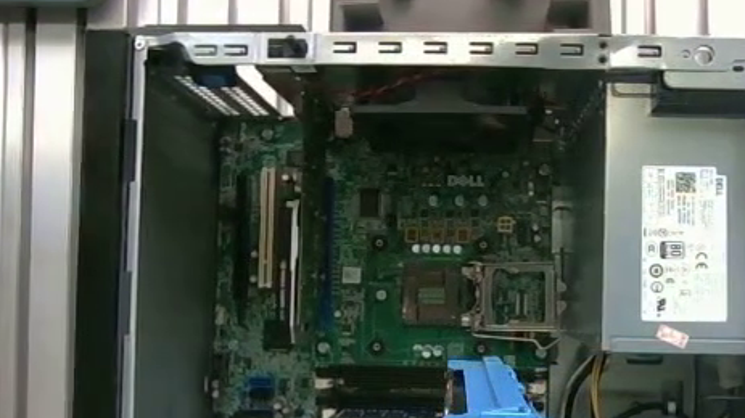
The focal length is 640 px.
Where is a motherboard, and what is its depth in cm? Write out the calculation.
Pixel: (372, 266)
Opposite edges: (218, 285), (557, 296)
Apparent size = √((557 − 218)² + (296 − 285)²) = 339 px
True size ≈ 24.4 cm
Distance from the camera = focal length × true size / apparent size = 640 × 24.4 / 339 = 46.1 cm
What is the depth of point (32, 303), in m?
0.487
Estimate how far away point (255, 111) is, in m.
0.445
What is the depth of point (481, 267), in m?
0.456
